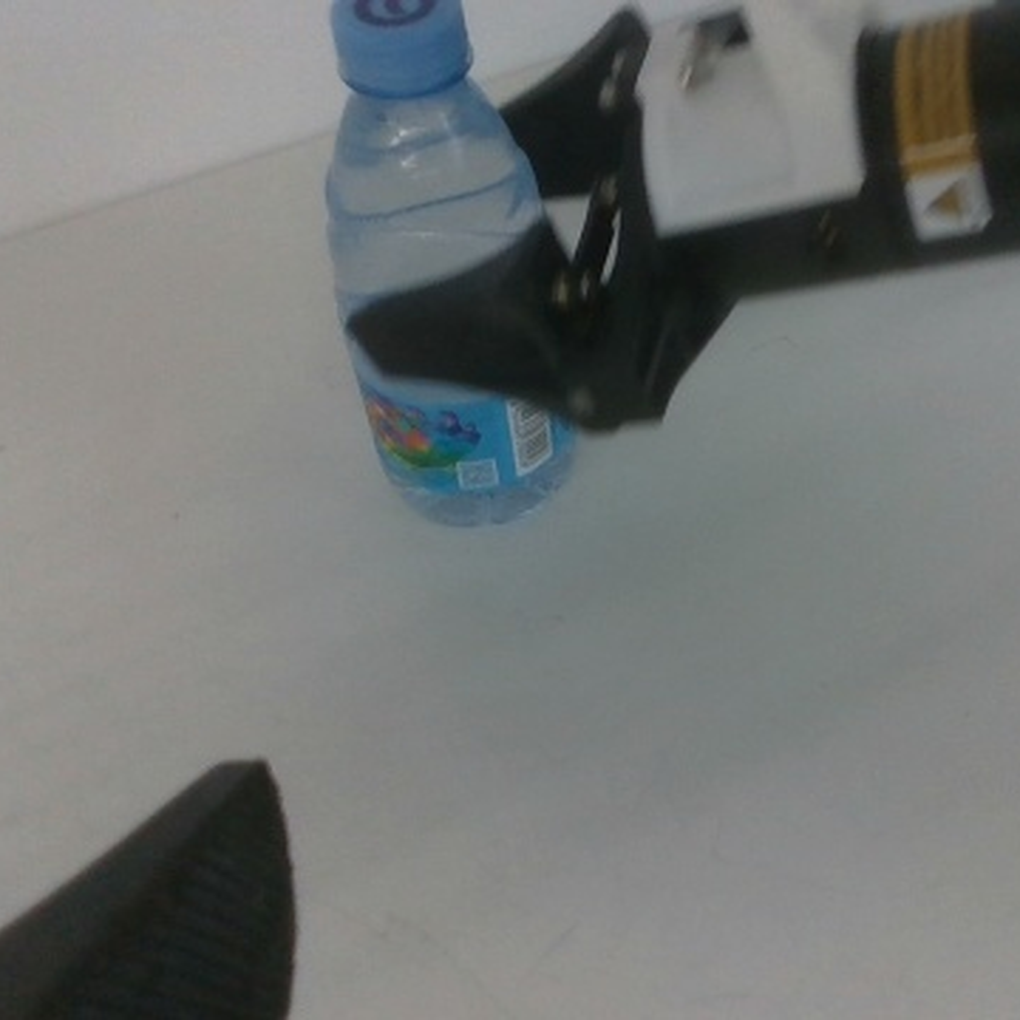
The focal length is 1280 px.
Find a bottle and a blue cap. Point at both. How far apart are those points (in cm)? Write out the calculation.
Bottle: pixel (429, 185), depth ~ 31.9 cm
Blue cap: pixel (415, 43), depth ~ 29.8 cm
Offset across the image ~ 2.8 cm
Depth offset = 31.9 - 29.8 = 2.1 cm
Total distance = sqrt(offset across the image**2 + depth offset**2) = sqrt(2.8**2 + 2.1**2) = 3.5 cm
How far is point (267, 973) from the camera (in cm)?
11.0
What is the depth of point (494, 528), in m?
0.428
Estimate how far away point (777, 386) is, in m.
0.469
